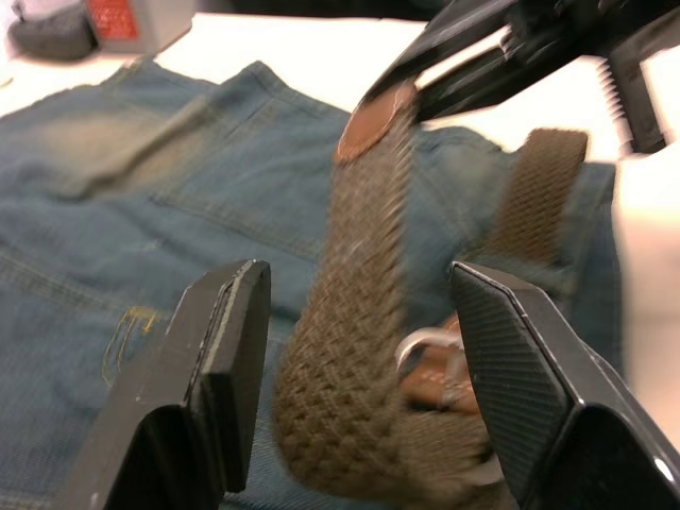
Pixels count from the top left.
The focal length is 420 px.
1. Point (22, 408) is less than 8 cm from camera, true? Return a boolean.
false
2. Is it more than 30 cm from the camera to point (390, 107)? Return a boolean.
false
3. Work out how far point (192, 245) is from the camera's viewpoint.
24.9 cm.
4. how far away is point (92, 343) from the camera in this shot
Roughly 19.8 cm from the viewpoint.
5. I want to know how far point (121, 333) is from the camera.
Approximately 20.0 cm.
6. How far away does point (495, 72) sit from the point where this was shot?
About 14.2 cm.
